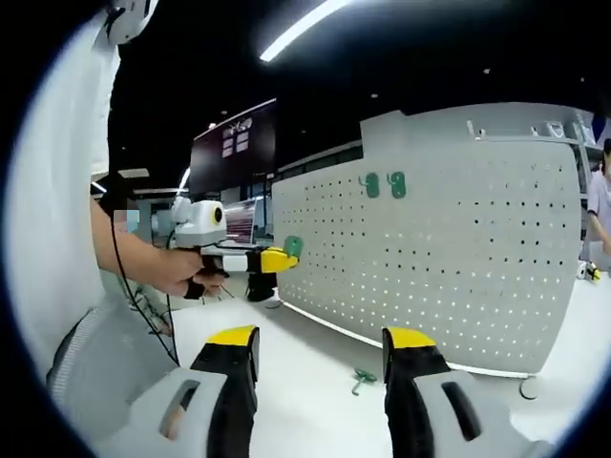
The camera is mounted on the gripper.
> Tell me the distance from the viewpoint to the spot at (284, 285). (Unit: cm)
58.7cm
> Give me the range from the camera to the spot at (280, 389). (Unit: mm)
249mm
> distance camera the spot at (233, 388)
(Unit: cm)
5.3cm
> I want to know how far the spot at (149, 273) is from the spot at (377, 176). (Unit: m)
0.396m
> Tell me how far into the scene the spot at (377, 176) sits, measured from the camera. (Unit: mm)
336mm
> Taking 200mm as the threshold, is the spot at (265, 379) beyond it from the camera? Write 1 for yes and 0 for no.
1
